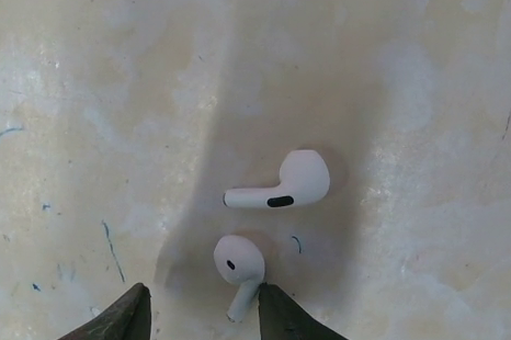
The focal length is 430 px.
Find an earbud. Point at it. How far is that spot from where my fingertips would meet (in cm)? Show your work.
Where the fingertips would meet: pixel (207, 291), depth: about 14.9 cm
Earbud: pixel (238, 259), depth: about 14.5 cm
Forward = object depth - fingertip depth = 14.5 - 14.9 = -0.4 cm
Right of the fingertips: about 1.1 cm
Down from the fingertips: about -1.1 cm
Distance = sqrt(forward^2 + right^2 + down^2) = sqrt((-0.4)^2 + 1.1^2 + (-1.1)^2) = 1.6 cm
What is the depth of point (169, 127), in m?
0.137
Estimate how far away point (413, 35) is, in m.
0.115
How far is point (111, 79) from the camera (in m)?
0.134
